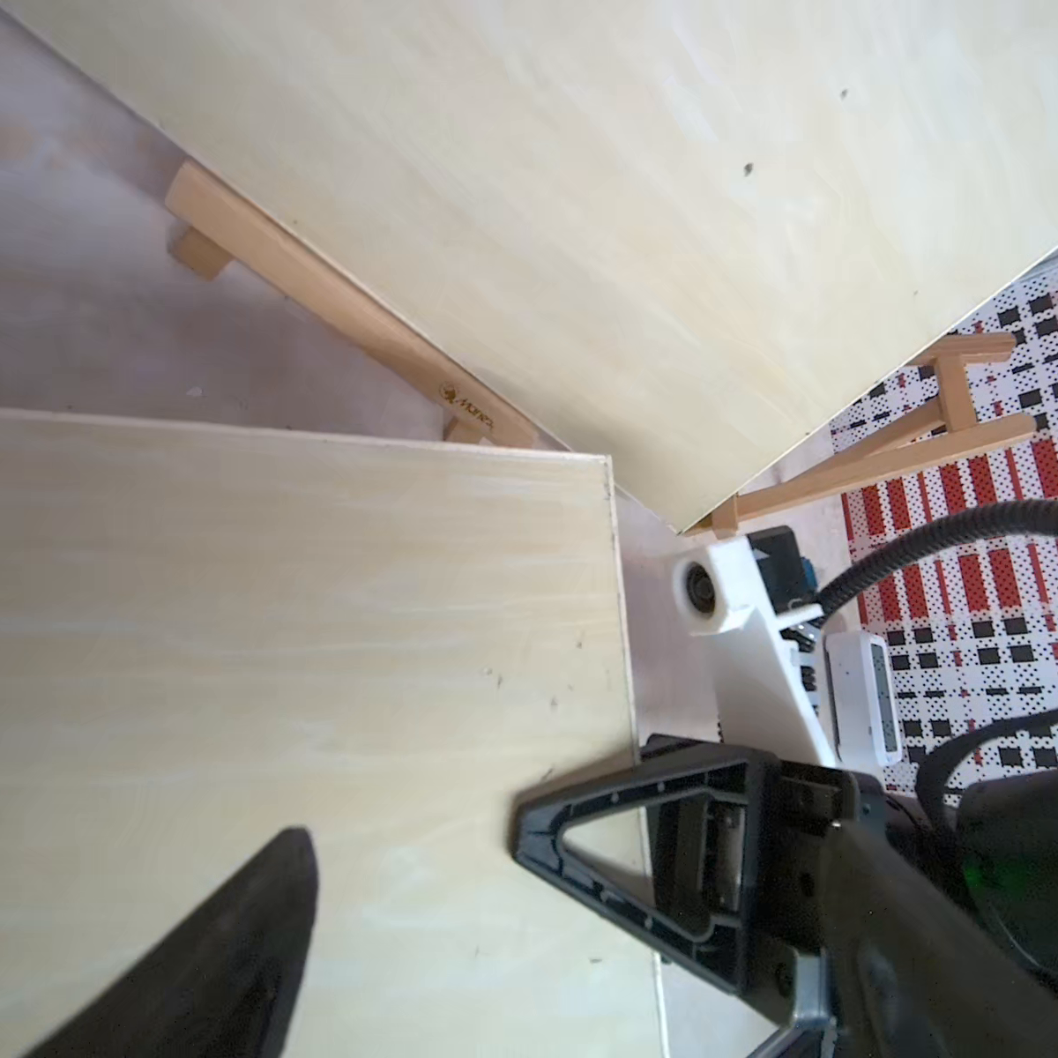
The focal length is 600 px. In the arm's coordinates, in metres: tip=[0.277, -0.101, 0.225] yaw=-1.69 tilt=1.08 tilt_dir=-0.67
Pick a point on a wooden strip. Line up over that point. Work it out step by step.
Wooden strip: pixel (216, 211)
Going straight down, the gripper lands at: (316, 828)
Gap right in the picture: about -0.051 m
Gap up in the picture: about 0.212 m
Picture right, in the arm's axes = (cos(yaw), sin(yaw)) = (cos(-1.69), sin(-1.69)) = (-0.119, -0.993)
Picture up, in the arm's axes = (-sin(yaw), cos(yaw)) = (0.993, -0.119)
Move = gap right * picture right + gap up * picture up = -0.051 * (-0.119, -0.993) + 0.212 * (0.993, -0.119) = (0.217, 0.025) m
Target = tip + move = (0.277, -0.101) + (0.217, 0.025) = (0.494, -0.076) m
Distance to move = sqrt(0.217^2 + 0.025^2) = 0.218 m
Lined up already (within 0.02 m)? 0.218 >= 0.02, so no
